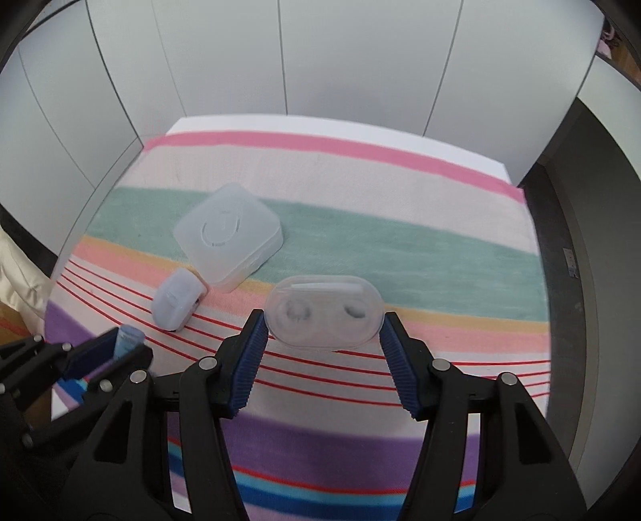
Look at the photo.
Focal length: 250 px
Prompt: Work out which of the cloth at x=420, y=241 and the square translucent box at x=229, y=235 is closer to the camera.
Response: square translucent box

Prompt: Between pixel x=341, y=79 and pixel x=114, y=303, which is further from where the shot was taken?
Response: pixel x=341, y=79

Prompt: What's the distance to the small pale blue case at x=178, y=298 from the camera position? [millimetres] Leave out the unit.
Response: 171

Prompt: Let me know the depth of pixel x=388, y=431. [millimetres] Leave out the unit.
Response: 140

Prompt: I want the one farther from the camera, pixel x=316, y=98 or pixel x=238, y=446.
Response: pixel x=316, y=98

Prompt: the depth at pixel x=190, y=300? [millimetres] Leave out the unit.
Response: 172

